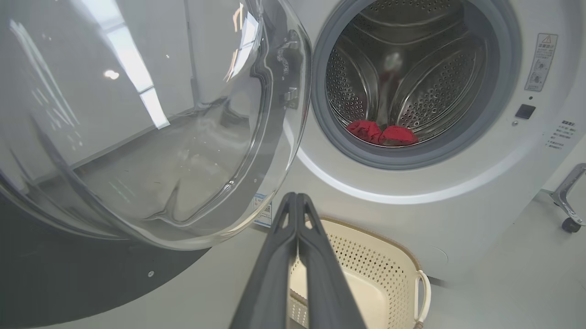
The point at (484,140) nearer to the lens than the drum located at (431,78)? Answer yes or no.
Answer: Yes.
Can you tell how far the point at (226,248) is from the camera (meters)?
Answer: The depth is 0.608 meters.
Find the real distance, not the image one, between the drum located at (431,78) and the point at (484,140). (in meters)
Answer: It comes to 0.284 meters.
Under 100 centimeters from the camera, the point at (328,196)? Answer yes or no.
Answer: Yes.
